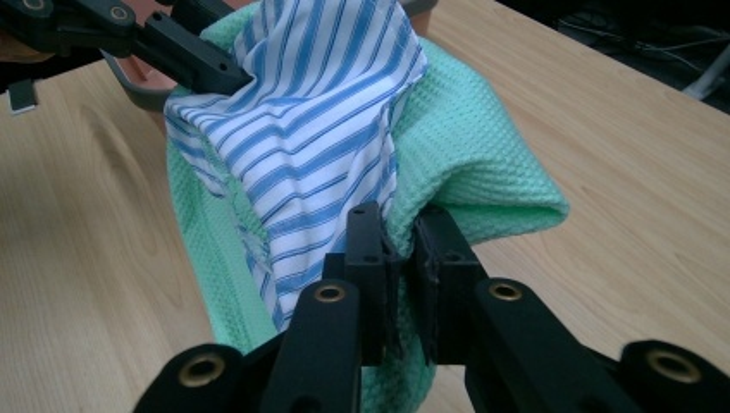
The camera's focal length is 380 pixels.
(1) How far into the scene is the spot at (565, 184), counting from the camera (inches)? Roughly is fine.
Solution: About 12 inches
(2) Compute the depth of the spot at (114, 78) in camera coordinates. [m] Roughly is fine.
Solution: About 0.39 meters
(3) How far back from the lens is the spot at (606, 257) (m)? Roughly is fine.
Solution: About 0.26 meters
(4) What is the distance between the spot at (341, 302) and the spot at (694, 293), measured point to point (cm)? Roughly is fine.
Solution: About 29 centimeters
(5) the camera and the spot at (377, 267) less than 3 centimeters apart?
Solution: No
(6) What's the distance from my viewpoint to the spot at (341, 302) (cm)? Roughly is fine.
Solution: About 7 centimeters
